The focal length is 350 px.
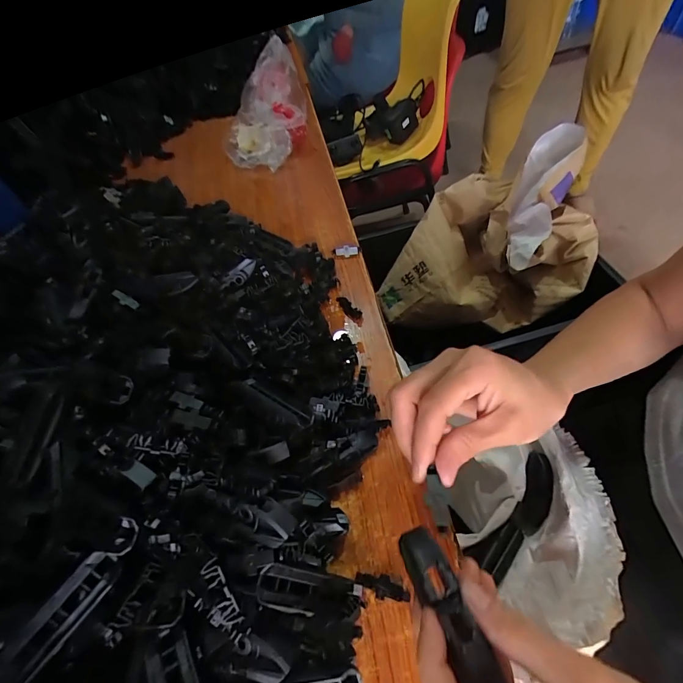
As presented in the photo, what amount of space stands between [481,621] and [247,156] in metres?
0.644

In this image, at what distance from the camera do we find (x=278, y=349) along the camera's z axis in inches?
12.22

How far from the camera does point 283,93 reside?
1.968ft

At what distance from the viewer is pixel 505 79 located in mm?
1083

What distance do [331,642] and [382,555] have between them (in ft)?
0.202

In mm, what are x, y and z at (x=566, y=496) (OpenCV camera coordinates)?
(201, 138, 316)

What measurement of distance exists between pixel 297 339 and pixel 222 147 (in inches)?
19.29

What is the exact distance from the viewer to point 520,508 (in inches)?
14.45

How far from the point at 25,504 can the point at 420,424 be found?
26.8 cm

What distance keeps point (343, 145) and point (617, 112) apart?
812 millimetres

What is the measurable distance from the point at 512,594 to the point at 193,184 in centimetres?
70.5

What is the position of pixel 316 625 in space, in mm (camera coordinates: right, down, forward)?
(-14, 161, 201)

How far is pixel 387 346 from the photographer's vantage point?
13.60 inches

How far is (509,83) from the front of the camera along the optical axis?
108.4 cm

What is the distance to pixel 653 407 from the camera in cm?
30.8

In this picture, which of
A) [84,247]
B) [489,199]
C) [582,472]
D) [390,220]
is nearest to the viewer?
[582,472]

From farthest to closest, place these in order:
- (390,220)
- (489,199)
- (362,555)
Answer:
(390,220)
(489,199)
(362,555)

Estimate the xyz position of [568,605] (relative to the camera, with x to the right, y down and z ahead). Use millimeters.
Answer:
(185, 215, 289)

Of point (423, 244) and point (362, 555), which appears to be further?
point (423, 244)

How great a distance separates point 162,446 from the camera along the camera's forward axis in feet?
0.793

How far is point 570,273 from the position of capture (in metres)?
0.755

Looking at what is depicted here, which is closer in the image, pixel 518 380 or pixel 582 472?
pixel 518 380

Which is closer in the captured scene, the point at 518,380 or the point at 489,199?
the point at 518,380
